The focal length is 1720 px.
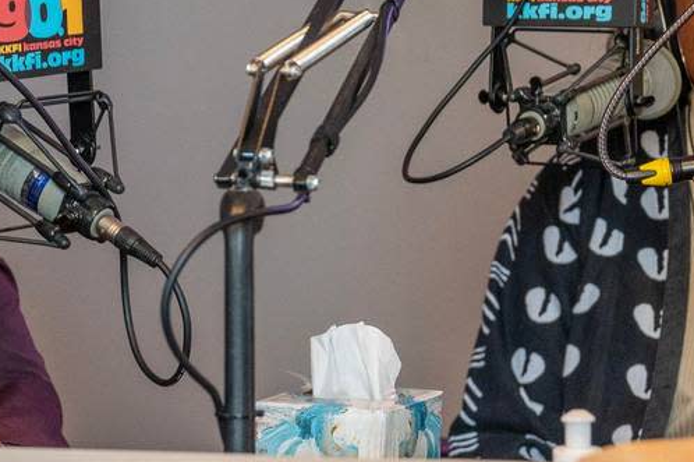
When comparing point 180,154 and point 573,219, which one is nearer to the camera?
point 573,219

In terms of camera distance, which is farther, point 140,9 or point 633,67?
point 140,9

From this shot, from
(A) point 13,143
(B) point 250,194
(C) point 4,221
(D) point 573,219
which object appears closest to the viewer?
(B) point 250,194

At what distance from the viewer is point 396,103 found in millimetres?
3205

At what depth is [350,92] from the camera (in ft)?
4.00

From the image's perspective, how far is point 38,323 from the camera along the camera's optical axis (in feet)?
11.1

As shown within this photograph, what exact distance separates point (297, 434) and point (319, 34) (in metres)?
0.49

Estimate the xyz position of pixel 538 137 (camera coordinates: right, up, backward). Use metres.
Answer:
(0.17, 0.08, -1.54)

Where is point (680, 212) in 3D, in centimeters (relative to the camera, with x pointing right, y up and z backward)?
(43, 2, -228)

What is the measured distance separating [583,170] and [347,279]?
38.9 inches

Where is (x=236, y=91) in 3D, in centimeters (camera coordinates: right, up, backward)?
(-21, 27, -327)

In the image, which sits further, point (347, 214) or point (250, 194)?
point (347, 214)

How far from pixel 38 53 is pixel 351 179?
70.9 inches

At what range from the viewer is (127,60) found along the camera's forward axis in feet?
10.8

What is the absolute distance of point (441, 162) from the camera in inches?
126

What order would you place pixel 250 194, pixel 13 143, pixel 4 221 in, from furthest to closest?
pixel 4 221 → pixel 13 143 → pixel 250 194

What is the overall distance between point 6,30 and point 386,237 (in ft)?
6.06

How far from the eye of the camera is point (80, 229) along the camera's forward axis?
1433 millimetres

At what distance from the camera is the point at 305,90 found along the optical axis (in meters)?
3.20

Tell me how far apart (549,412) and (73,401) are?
141cm

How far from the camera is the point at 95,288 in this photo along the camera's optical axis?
3.36 metres

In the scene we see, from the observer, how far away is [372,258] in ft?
10.6

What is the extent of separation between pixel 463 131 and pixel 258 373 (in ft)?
2.00
